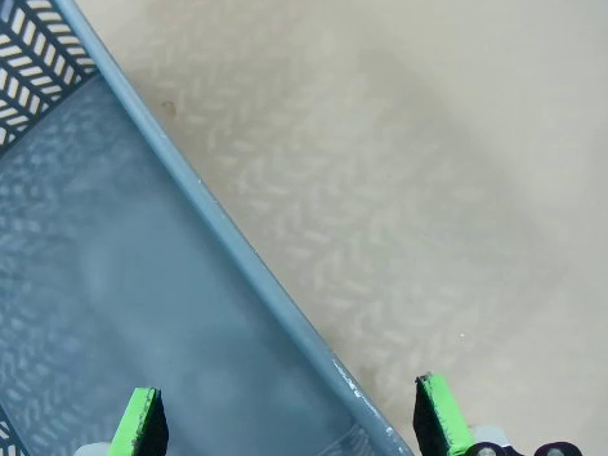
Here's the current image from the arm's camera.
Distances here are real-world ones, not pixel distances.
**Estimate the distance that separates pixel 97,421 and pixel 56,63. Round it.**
Approx. 9 inches.

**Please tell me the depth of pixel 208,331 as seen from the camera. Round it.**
Approx. 10 inches.

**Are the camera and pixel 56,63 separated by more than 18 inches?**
No.

